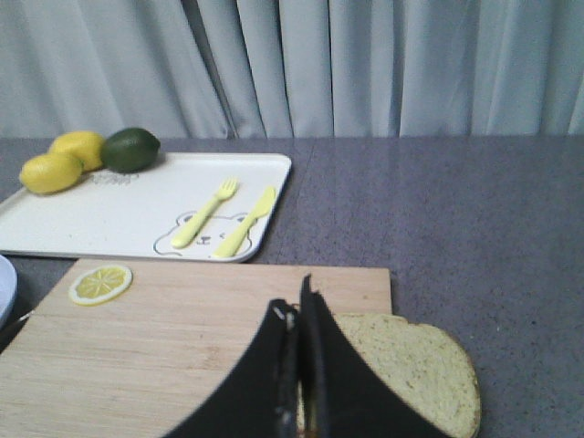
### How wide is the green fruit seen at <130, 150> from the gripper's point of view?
About 9 cm.

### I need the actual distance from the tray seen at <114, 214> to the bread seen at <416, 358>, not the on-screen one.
About 43 cm.

